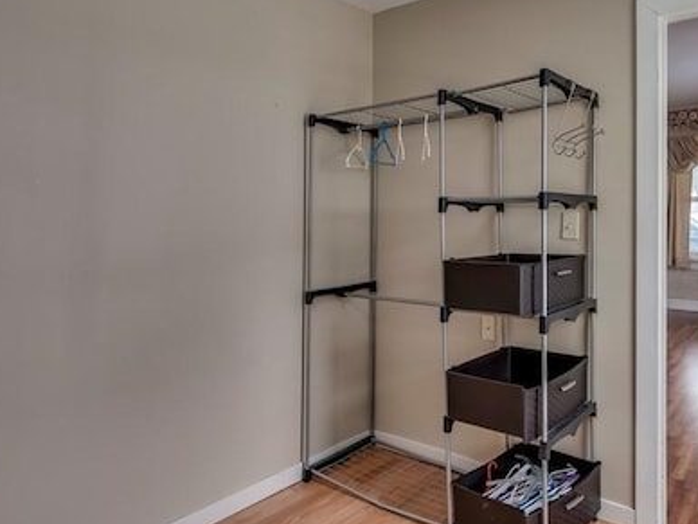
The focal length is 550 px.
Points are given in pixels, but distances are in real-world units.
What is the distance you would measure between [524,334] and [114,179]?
175cm

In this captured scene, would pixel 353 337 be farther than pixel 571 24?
Yes

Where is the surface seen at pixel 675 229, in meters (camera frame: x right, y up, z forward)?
(4.00, 0.39, 6.39)

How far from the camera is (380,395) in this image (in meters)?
3.03

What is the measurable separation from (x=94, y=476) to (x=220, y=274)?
0.81 meters

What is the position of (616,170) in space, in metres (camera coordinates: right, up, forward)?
(1.06, 0.36, 2.07)

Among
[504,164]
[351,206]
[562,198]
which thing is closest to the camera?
[562,198]

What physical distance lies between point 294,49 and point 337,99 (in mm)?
339

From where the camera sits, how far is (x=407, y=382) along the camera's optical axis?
2897 millimetres

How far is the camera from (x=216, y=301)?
2345 millimetres

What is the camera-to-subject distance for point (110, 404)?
207 centimetres

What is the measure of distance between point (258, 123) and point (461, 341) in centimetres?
137

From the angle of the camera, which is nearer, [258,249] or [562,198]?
[562,198]

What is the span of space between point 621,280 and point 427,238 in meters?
0.95

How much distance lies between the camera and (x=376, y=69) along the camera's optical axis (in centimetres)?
292

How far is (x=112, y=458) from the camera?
2087 millimetres

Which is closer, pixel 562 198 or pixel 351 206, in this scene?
pixel 562 198

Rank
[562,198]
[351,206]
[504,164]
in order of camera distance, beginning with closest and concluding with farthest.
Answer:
[562,198] → [504,164] → [351,206]

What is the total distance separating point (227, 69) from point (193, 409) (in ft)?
4.53

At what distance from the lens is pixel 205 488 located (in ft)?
7.75

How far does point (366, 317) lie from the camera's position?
9.88 ft

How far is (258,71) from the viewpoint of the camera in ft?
7.92

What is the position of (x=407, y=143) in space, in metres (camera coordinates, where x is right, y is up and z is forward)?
(0.31, 0.62, 2.81)
